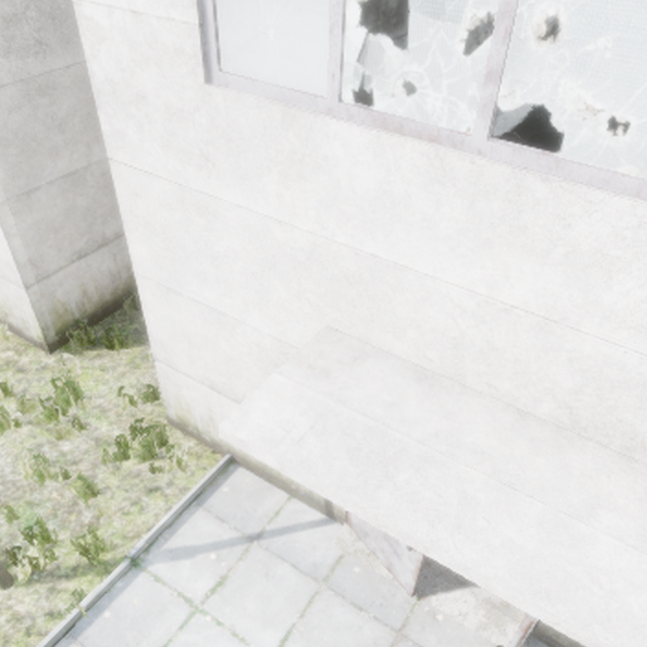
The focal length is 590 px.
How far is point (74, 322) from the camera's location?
9.69 m

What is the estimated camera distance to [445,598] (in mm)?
6438

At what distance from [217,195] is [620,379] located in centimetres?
360

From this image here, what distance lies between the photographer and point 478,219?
4050 millimetres

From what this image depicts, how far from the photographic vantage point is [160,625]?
6145 millimetres

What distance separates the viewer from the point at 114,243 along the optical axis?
32.3 feet

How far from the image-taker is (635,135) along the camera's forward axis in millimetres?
17275

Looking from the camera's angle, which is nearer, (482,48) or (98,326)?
(98,326)

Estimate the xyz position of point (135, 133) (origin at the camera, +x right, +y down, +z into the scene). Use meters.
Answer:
(-1.73, -1.72, 5.55)

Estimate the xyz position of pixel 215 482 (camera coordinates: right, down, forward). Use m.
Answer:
(-1.43, 2.13, 7.64)

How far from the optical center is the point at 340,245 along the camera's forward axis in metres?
4.85

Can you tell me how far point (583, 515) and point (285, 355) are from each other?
3.17 meters

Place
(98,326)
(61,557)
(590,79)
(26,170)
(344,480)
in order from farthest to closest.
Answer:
(590,79) → (98,326) → (26,170) → (61,557) → (344,480)

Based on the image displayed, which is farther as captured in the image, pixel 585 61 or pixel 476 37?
pixel 585 61

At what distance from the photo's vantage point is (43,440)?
8110 mm

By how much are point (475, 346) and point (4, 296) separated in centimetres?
776

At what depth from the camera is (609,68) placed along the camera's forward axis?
1756cm

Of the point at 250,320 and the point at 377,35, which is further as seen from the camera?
the point at 377,35

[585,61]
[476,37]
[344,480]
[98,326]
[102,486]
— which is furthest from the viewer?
[585,61]

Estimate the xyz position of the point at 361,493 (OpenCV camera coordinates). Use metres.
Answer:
(0.26, 1.19, 4.00)

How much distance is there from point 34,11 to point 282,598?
7635 mm

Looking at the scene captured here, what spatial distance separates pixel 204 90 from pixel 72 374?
223 inches

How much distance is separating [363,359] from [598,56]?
16561 mm
